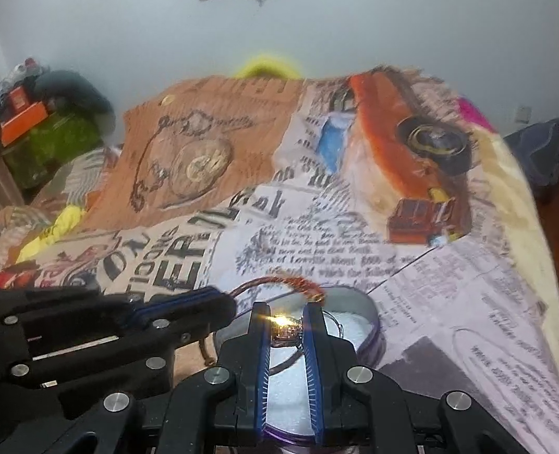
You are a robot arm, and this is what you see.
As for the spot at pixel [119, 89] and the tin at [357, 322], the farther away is the spot at pixel [119, 89].
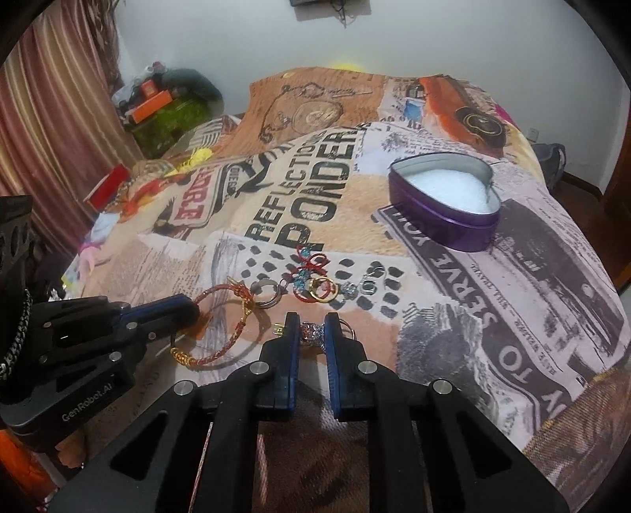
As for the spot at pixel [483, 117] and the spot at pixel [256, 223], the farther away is the spot at pixel [483, 117].
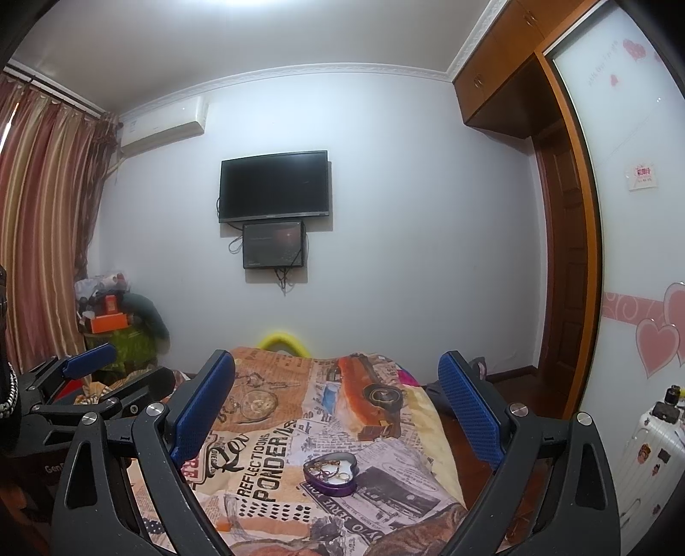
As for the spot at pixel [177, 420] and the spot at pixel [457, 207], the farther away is the spot at pixel [457, 207].
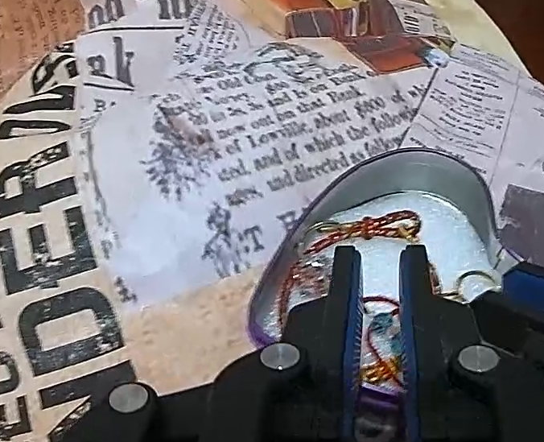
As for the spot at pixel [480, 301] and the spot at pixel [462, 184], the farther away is the spot at pixel [462, 184].
